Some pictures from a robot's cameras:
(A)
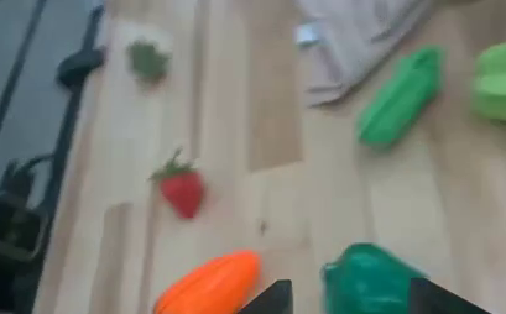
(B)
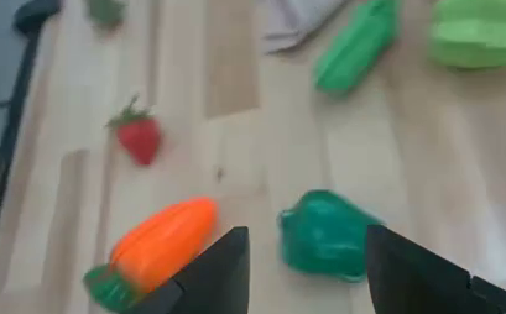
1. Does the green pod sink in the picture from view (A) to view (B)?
no
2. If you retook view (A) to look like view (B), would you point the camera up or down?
down
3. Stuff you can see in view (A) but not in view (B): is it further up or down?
up
